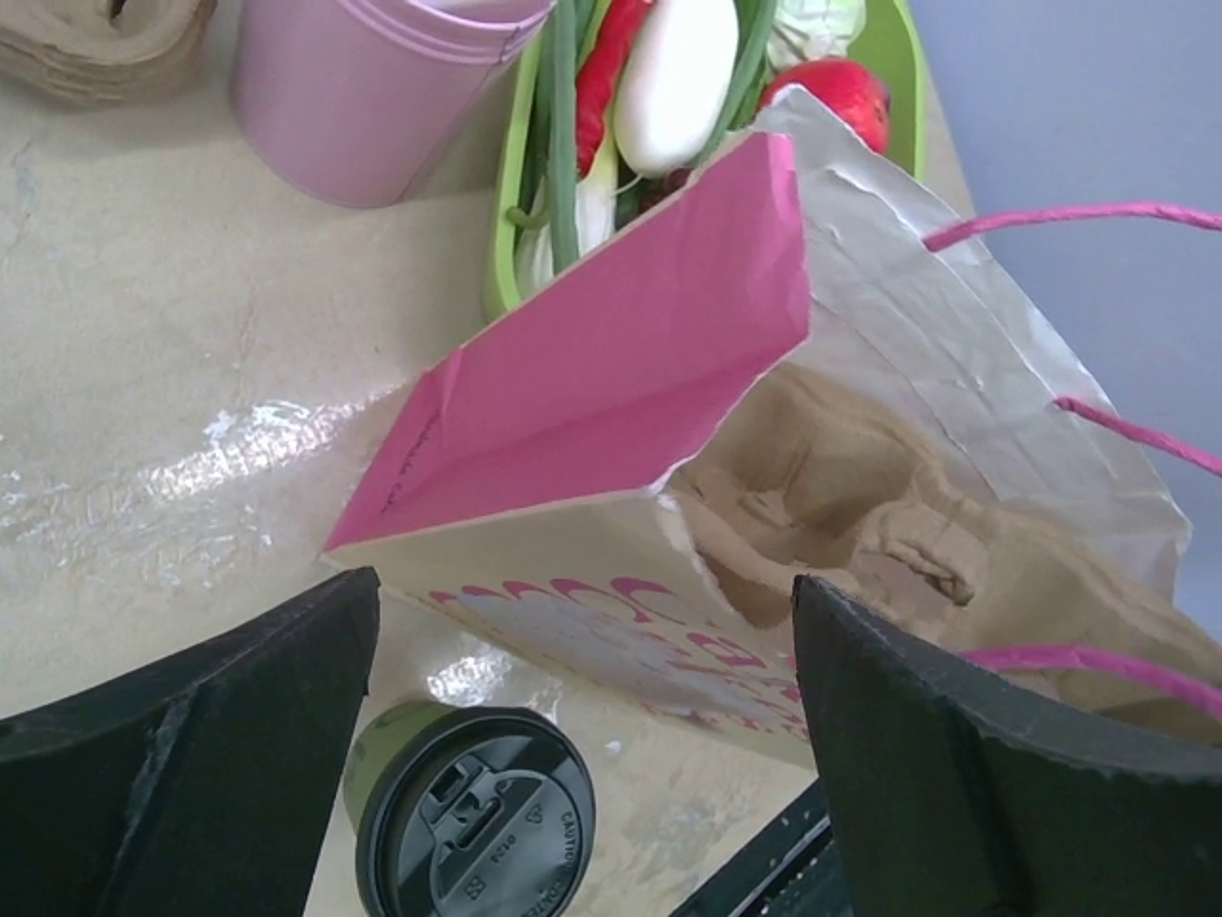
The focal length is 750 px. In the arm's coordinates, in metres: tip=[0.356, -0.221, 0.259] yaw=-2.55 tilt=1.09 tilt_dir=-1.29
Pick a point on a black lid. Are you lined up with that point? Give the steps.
Black lid: pixel (478, 822)
Spot straight below the gripper: (345, 585)
Error right in the image ≈ 0.029 m
Error up in the image ≈ -0.084 m
Image right, in the arm's axes = (cos(yaw), sin(yaw)) = (cos(-2.55), sin(-2.55)) = (-0.830, -0.558)
Image up, in the arm's axes = (-sin(yaw), cos(yaw)) = (0.558, -0.830)
Move = error right × image right + error up × image up = 0.029 × (-0.830, -0.558) + (-0.084) × (0.558, -0.830) = (-0.071, 0.054) m
New position = tip + move = (0.356, -0.221) + (-0.071, 0.054) = (0.285, -0.167) m
Length of the move = √((-0.071)² + 0.054²) = 0.089 m
Lined up (within 0.02 m)? 0.089 ≥ 0.02, so no
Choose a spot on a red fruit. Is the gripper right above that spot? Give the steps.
Red fruit: pixel (846, 86)
Spot straight below the gripper: (345, 585)
Error right in the image ≈ 0.229 m
Error up in the image ≈ 0.275 m
Image right, in the arm's axes = (cos(yaw), sin(yaw)) = (cos(-2.55), sin(-2.55)) = (-0.830, -0.558)
Image up, in the arm's axes = (-sin(yaw), cos(yaw)) = (0.558, -0.830)
Move = error right × image right + error up × image up = 0.229 × (-0.830, -0.558) + 0.275 × (0.558, -0.830) = (-0.037, -0.356) m
New position = tip + move = (0.356, -0.221) + (-0.037, -0.356) = (0.319, -0.577) m
Length of the move = √((-0.037)² + (-0.356)²) = 0.358 m
Lined up (within 0.02 m)? 0.358 ≥ 0.02, so no
